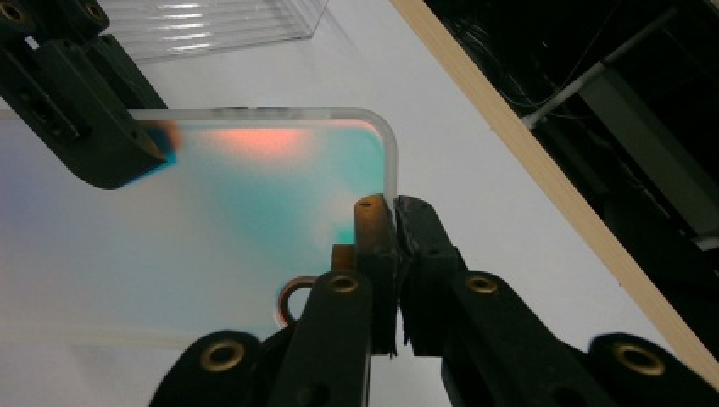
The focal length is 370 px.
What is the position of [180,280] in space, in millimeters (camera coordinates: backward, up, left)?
(-106, -22, 51)

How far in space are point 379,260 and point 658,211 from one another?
2.217 meters

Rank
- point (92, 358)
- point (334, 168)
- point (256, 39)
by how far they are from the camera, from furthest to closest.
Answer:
1. point (256, 39)
2. point (92, 358)
3. point (334, 168)

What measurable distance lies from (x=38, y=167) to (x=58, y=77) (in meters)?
0.047

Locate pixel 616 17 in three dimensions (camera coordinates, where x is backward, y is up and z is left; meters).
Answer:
(-1.391, 0.704, -0.981)

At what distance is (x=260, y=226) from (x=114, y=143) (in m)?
0.038

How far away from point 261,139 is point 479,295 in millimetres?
62

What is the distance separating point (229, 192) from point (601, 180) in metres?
1.995

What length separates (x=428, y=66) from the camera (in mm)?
394

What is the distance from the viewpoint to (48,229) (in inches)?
4.40

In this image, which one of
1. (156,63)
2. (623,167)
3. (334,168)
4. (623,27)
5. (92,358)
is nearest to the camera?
(334,168)

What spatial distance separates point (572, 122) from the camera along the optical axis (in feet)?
5.698

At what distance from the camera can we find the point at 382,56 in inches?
14.48

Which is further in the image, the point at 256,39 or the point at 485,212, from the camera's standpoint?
the point at 485,212

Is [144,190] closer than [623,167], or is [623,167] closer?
[144,190]

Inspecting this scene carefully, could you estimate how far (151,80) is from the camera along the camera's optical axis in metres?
0.248

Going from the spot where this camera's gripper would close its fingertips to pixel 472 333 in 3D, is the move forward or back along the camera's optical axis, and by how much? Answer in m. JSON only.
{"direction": "back", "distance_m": 0.053}

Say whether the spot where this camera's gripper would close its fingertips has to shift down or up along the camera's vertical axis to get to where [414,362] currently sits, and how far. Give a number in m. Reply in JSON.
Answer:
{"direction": "down", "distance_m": 0.096}

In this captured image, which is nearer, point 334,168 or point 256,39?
point 334,168

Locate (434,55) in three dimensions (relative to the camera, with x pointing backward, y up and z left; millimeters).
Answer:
(-434, 174, -90)

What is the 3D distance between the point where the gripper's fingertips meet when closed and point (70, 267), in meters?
0.099

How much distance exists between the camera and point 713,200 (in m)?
1.298

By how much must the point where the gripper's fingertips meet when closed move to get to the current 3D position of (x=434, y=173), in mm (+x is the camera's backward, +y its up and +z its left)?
(-212, 32, -58)

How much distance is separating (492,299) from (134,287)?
102 millimetres

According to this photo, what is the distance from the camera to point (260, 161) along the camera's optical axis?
0.095m

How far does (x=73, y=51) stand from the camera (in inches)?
3.13

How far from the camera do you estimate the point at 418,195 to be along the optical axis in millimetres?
304
